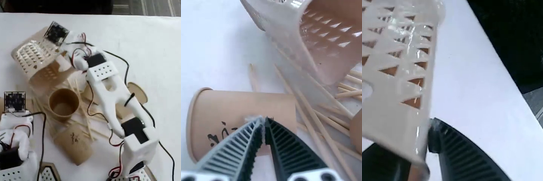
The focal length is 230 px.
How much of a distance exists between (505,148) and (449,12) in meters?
0.21

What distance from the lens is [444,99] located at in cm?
29.1

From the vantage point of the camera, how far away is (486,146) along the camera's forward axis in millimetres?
305

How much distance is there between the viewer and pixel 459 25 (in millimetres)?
345

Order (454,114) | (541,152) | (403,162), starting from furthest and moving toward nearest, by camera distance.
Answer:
1. (541,152)
2. (454,114)
3. (403,162)

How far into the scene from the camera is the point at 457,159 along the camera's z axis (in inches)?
3.90

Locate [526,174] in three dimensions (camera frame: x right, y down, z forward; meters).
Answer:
(0.103, 0.117, 0.328)

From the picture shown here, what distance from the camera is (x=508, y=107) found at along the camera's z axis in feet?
1.14

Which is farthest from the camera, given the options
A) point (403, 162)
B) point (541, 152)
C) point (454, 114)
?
point (541, 152)

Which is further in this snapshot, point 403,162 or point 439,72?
point 439,72

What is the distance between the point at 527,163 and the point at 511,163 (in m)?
0.03

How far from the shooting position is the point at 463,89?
31.2 cm

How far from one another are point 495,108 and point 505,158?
0.07 metres

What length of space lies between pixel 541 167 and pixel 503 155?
7.3 centimetres

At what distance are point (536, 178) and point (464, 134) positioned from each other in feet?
0.43

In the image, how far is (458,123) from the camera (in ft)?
0.96

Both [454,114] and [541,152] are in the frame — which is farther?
[541,152]

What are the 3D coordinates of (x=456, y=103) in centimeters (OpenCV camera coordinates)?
(0.5, 1.8, 29.9)

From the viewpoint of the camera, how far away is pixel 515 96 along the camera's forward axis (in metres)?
0.36

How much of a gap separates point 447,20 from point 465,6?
0.05m

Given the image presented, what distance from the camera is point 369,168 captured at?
0.290 feet

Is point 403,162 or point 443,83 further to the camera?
point 443,83

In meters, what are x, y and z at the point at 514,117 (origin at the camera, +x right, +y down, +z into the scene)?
(0.092, 0.040, 0.348)
